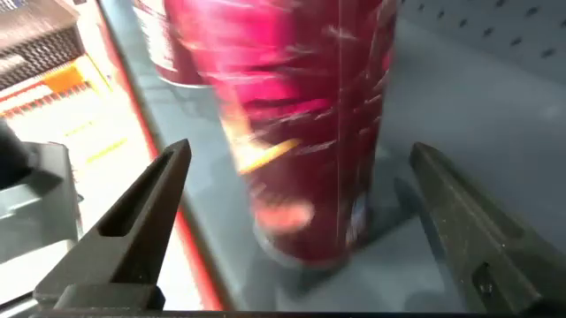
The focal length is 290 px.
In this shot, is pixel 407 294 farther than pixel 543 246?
Yes

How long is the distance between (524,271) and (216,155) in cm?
19.1

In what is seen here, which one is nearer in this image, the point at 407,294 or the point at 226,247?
the point at 407,294

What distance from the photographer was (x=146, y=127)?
25.2 centimetres

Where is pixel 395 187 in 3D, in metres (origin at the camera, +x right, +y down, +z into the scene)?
(0.074, 0.019, 0.186)

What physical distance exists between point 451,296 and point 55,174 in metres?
0.474

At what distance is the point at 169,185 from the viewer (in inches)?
3.88

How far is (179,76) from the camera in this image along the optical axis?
0.664 feet

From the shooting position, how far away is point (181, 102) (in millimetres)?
266

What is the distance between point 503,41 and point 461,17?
4.5 centimetres

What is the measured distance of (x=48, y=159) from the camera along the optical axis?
40.8 centimetres

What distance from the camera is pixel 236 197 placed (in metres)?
0.196

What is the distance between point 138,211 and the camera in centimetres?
8.6

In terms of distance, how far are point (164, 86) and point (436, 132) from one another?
0.810ft

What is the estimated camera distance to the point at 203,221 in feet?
0.619

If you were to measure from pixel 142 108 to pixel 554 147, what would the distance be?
325 millimetres

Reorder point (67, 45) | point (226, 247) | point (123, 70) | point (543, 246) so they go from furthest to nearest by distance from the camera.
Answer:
point (67, 45)
point (123, 70)
point (226, 247)
point (543, 246)

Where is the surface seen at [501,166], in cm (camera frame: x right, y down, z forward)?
(14.4, 0.5, 18.7)

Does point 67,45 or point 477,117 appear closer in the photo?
point 477,117

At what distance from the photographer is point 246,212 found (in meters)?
0.188

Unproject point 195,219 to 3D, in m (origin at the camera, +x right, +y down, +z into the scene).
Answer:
(-0.056, 0.040, 0.190)

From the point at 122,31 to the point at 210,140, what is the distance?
0.248 meters

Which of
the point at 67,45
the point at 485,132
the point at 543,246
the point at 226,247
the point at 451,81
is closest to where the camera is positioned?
the point at 543,246
